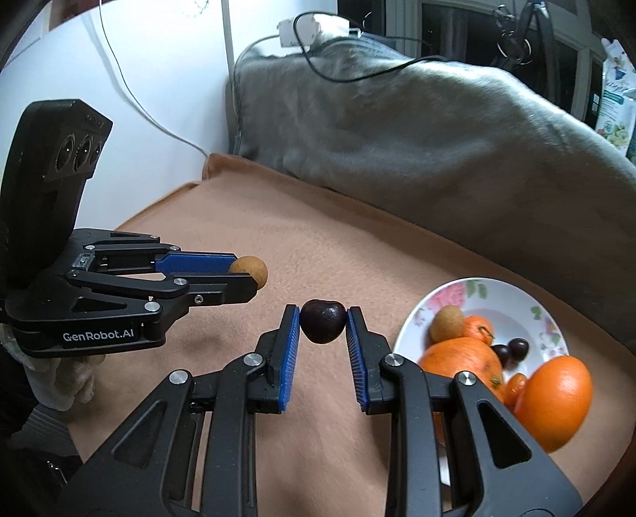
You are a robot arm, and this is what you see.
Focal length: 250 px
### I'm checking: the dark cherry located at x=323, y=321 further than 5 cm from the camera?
Yes

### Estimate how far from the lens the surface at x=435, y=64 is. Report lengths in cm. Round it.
16 cm

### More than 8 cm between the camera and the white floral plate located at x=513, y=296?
Yes

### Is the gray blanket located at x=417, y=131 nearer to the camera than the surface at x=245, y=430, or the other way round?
The surface at x=245, y=430

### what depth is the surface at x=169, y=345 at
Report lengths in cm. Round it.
18 cm

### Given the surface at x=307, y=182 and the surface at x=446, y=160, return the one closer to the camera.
The surface at x=446, y=160

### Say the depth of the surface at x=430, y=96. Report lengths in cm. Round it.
17 cm

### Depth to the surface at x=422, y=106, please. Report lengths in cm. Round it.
18 cm

